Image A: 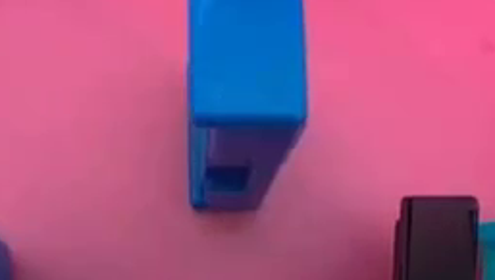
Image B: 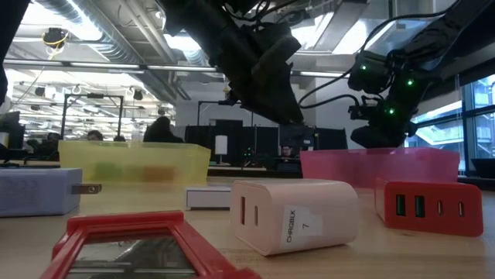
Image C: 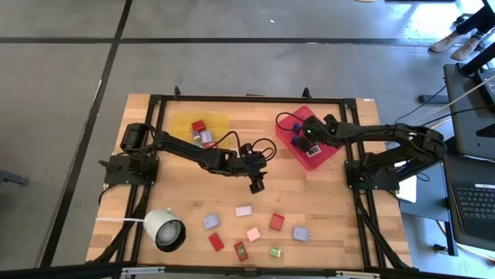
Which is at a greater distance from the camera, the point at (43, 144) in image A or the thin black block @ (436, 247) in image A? The point at (43, 144) in image A.
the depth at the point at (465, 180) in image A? Approx. 154 millimetres.
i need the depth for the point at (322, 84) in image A Approx. 159 millimetres.
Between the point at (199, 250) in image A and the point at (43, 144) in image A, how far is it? Approx. 40 millimetres.
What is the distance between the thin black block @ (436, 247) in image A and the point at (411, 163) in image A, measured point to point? Approx. 57 millimetres.
